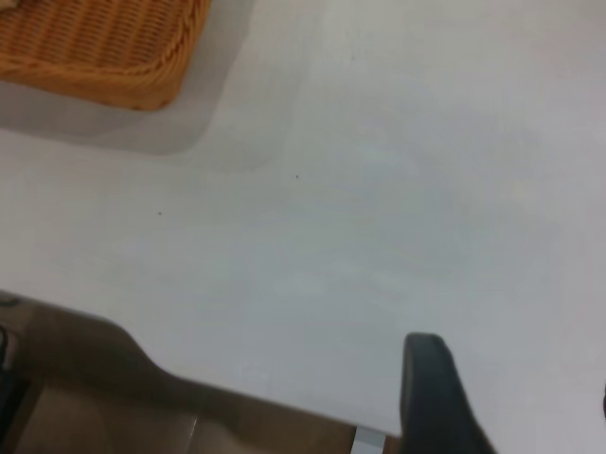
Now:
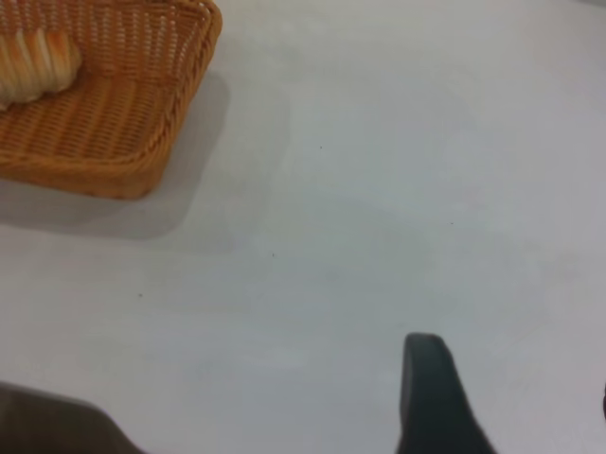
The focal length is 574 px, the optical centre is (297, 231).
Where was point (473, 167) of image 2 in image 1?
[520, 84]
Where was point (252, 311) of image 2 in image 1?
[274, 234]
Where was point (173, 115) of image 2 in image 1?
[192, 20]
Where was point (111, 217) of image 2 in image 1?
[128, 128]
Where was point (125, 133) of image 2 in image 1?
[142, 36]
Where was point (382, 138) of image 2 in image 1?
[421, 48]
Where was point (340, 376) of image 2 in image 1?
[362, 304]
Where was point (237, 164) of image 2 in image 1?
[262, 73]
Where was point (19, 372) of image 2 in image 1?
[39, 286]
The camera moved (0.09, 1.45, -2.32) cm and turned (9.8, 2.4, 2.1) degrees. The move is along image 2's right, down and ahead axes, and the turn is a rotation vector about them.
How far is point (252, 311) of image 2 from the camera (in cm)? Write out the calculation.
Same point in image 1: (274, 234)
Lens distortion: small
With the camera's turn undone = (274, 234) rotated by (-9.8, -2.4, -2.1) degrees = (251, 335)
Parallax in y = 335 - 311 = 24 px
Pixels from centre = 335 - 231 = 104 px
Depth = (focal length * move down - pixels from centre * move ahead) / parallax = (574 * 1.45 - 104 * (-2.32)) / 24 = (832.3 - (-241.28)) / 24 = 1073.58 / 24 = 44.7 cm
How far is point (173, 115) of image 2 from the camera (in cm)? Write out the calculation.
Same point in image 1: (192, 20)
Lens distortion: small
With the camera's turn undone = (192, 20) rotated by (-9.8, -2.4, -2.1) degrees = (167, 129)
Parallax in y = 129 - 115 = 14 px
Pixels from centre = 129 - 231 = -102 px
Depth = (focal length * move down - pixels from centre * move ahead) / parallax = (574 * 1.45 - (-102) * (-2.32)) / 14 = (832.3 - 236.64) / 14 = 595.66 / 14 = 42.5 cm
